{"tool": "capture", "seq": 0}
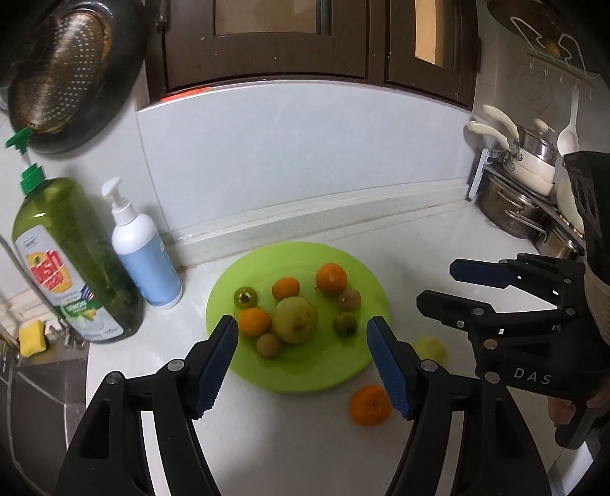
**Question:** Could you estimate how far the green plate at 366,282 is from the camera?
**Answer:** about 0.300 m

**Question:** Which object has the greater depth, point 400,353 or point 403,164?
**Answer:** point 403,164

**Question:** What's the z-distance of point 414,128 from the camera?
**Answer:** about 0.353 m

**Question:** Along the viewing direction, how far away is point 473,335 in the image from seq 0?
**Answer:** about 0.092 m

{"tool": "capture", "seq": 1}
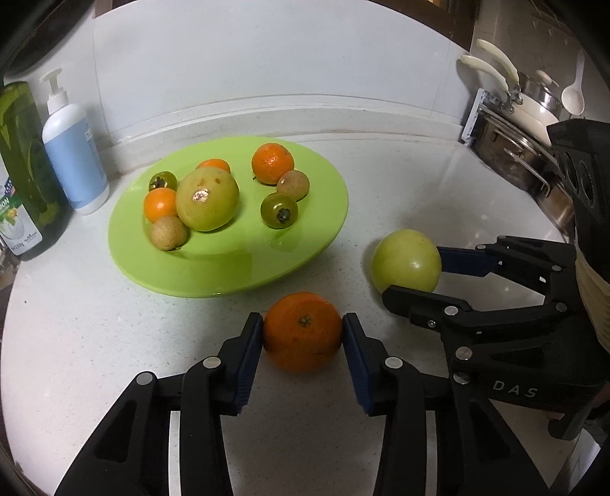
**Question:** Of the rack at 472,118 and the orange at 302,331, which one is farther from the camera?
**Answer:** the rack

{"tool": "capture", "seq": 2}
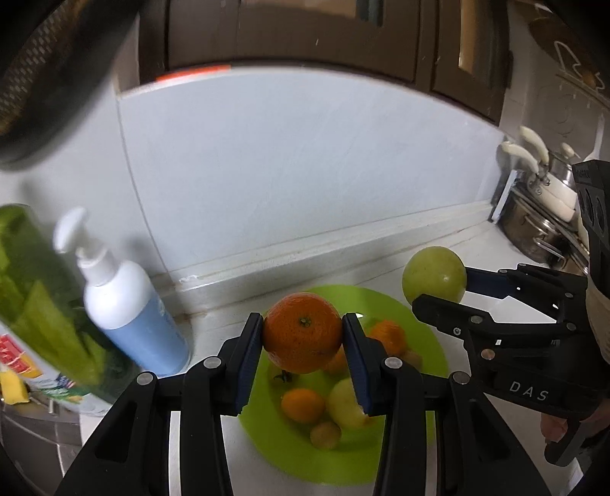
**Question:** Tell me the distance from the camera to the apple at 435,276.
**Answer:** about 0.131 m

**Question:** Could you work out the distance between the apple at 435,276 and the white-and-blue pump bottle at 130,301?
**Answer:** about 0.202 m

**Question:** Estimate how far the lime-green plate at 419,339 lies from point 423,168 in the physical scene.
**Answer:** about 0.232 m

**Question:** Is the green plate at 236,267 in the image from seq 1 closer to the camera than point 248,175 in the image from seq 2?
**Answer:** yes

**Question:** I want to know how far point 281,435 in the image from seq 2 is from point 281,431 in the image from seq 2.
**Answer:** about 0.004 m

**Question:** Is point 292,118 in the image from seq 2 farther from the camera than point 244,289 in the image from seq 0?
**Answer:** no

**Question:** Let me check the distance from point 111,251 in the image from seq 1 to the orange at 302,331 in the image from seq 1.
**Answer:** about 0.155 m

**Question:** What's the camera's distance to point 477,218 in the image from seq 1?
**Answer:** about 0.233 m

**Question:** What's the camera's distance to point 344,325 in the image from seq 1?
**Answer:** about 0.110 m

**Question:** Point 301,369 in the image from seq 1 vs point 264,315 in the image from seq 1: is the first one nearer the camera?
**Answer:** yes

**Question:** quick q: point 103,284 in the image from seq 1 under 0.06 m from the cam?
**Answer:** no

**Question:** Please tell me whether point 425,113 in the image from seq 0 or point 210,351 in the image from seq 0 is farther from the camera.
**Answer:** point 425,113 in the image from seq 0

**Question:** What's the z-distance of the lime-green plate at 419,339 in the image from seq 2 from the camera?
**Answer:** about 0.229 m

